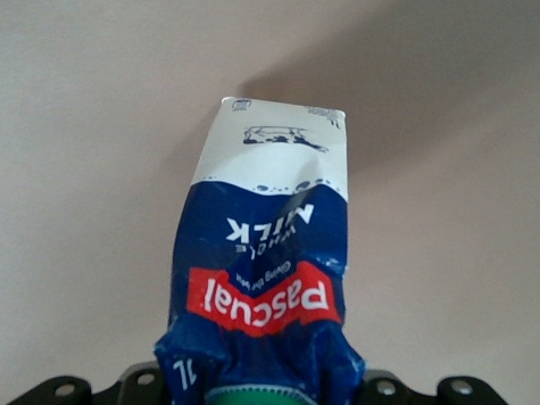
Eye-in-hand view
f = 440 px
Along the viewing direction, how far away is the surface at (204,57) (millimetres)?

The depth is 270 mm.

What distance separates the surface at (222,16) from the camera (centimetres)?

26 cm, roughly.

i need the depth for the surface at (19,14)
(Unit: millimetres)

256 mm or so.

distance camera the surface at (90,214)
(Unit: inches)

The depth is 13 in.

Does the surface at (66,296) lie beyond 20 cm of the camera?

yes

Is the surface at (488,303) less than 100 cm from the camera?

yes

